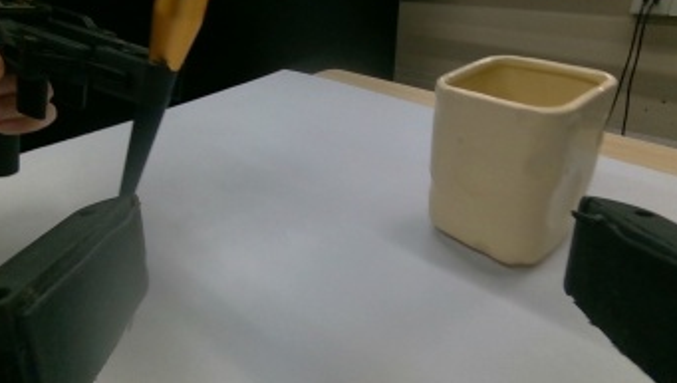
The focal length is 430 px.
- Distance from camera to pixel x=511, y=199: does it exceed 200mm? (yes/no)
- yes
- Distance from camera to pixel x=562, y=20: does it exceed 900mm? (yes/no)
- yes
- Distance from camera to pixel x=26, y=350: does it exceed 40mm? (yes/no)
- yes
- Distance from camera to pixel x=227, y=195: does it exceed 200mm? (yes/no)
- yes
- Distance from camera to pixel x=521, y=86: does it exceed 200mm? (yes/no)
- yes
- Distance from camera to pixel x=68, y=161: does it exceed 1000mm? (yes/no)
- no
